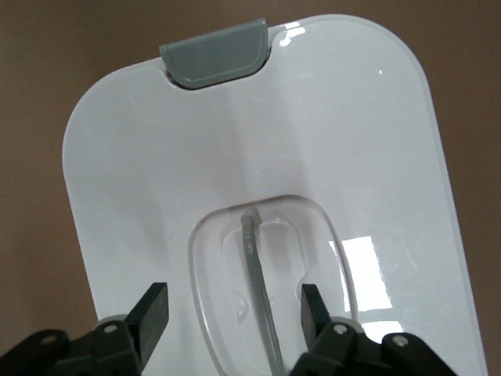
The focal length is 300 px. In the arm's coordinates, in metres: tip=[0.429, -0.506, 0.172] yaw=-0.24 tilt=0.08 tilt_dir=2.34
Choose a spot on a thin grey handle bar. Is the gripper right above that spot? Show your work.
Thin grey handle bar: at (259, 275)
Spot straight below the gripper: (239, 288)
Gap right in the picture ≈ 0.013 m
Gap up in the picture ≈ 0.009 m
Picture right, in the arm's axes = (cos(yaw), sin(yaw)) = (cos(-0.24), sin(-0.24)) = (0.971, -0.238)
Picture up, in the arm's axes = (-sin(yaw), cos(yaw)) = (0.238, 0.971)
Move = gap right * picture right + gap up * picture up = 0.013 * (0.971, -0.238) + 0.009 * (0.238, 0.971) = (0.015, 0.006) m
Target = tip + move = (0.429, -0.506) + (0.015, 0.006) = (0.444, -0.500) m
Length of the move = sqrt(0.015^2 + 0.006^2) = 0.016 m
Lined up (within 0.02 m)? 0.016 < 0.02, so yes
